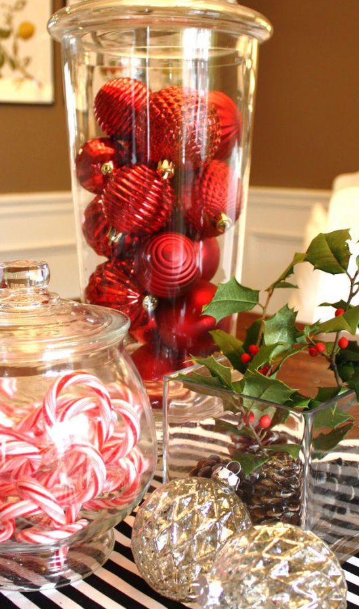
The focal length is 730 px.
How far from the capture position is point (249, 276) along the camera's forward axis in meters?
3.44

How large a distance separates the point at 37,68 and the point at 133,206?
6.90 feet

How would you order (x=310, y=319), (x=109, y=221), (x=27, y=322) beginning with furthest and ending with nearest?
(x=310, y=319) → (x=109, y=221) → (x=27, y=322)

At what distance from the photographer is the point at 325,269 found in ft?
1.98

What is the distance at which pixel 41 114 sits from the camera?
277cm

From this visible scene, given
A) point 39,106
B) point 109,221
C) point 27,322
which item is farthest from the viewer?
point 39,106

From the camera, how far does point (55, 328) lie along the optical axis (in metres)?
0.55

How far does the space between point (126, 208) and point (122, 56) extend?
8.1 inches

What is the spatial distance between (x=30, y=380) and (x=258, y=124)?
288cm

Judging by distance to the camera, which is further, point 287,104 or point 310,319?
point 287,104

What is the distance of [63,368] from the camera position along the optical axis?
1.75 ft

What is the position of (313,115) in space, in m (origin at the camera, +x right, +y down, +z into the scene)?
(0.55, -0.78, 2.98)

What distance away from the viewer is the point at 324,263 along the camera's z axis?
598 mm

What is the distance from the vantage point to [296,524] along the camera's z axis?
1.80 ft

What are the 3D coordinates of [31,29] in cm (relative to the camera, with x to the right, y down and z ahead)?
(-54, -101, 268)

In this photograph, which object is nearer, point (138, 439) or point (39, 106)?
point (138, 439)

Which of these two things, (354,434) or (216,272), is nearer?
(354,434)

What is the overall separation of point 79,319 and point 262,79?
2835 mm

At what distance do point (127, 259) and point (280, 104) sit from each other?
97.0 inches

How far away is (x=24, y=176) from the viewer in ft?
9.11

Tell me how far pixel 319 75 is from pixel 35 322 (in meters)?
2.64

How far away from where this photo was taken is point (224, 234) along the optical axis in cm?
90

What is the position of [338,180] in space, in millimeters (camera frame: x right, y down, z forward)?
(486, -378, 2225)
